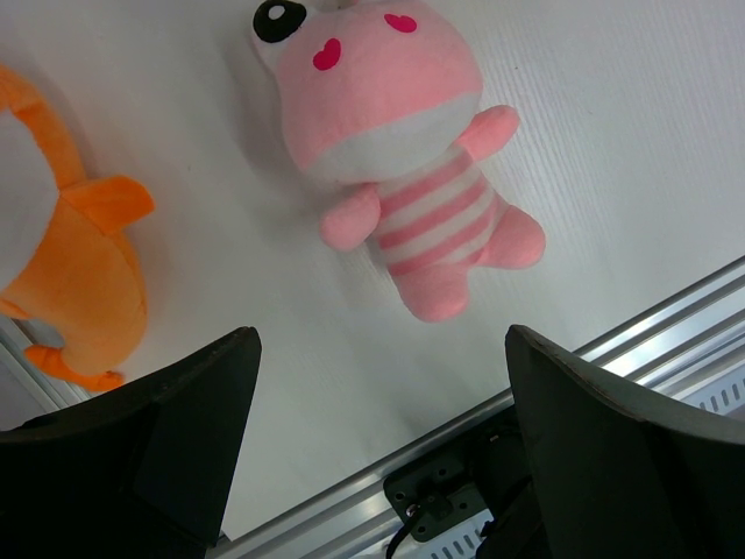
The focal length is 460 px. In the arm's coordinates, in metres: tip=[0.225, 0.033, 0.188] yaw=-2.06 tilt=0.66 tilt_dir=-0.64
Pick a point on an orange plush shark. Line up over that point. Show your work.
Orange plush shark: pixel (71, 276)
Going straight down, the gripper lands at: (353, 252)
Gap right in the picture ≈ -0.151 m
Gap up in the picture ≈ 0.002 m
Picture right, in the arm's axes = (cos(yaw), sin(yaw)) = (cos(-2.06), sin(-2.06)) = (-0.470, -0.883)
Picture up, in the arm's axes = (-sin(yaw), cos(yaw)) = (0.883, -0.470)
Move = gap right × picture right + gap up × picture up = -0.151 × (-0.470, -0.883) + 0.002 × (0.883, -0.470) = (0.073, 0.132) m
Target = tip + move = (0.225, 0.033) + (0.073, 0.132) = (0.298, 0.165) m
Length of the move = √(0.073² + 0.132²) = 0.151 m
Lined up before the move (within 0.02 m)? 0.151 ≥ 0.02, so no
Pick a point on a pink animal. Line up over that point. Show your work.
Pink animal: pixel (378, 78)
Going straight down, the gripper lands at: (353, 252)
Gap right in the picture ≈ 0.009 m
Gap up in the picture ≈ 0.096 m
Picture right, in the arm's axes = (cos(yaw), sin(yaw)) = (cos(-2.06), sin(-2.06)) = (-0.470, -0.883)
Picture up, in the arm's axes = (-sin(yaw), cos(yaw)) = (0.883, -0.470)
Move = gap right × picture right + gap up × picture up = 0.009 × (-0.470, -0.883) + 0.096 × (0.883, -0.470) = (0.081, -0.053) m
Target = tip + move = (0.225, 0.033) + (0.081, -0.053) = (0.306, -0.020) m
Length of the move = √(0.081² + (-0.053)²) = 0.097 m
Lined up before the move (within 0.02 m)? 0.097 ≥ 0.02, so no
